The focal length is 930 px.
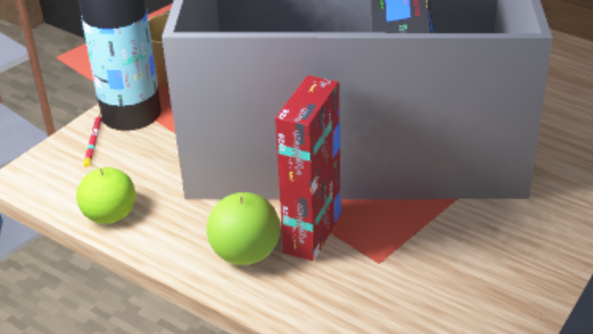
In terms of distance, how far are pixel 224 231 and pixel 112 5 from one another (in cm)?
31.1

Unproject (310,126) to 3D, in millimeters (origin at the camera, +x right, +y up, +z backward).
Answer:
(14, 39, -895)

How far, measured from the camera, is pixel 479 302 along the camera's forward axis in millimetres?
953

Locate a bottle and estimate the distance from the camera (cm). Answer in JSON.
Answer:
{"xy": [116, 24], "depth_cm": 110.1}

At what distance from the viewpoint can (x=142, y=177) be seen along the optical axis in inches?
44.48

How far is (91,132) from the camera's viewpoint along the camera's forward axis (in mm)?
1190

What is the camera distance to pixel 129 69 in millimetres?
1143

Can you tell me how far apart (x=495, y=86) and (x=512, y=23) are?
17.5cm

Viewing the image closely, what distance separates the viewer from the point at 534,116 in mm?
993

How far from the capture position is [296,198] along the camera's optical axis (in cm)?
95.8

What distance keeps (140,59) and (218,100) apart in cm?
18.9

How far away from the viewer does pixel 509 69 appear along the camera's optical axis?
0.955 m

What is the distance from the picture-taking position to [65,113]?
2827mm

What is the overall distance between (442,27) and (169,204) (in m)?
0.451

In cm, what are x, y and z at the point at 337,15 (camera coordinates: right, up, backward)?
(5.6, 20.7, -125.7)

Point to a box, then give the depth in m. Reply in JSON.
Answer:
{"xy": [309, 166], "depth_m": 0.923}
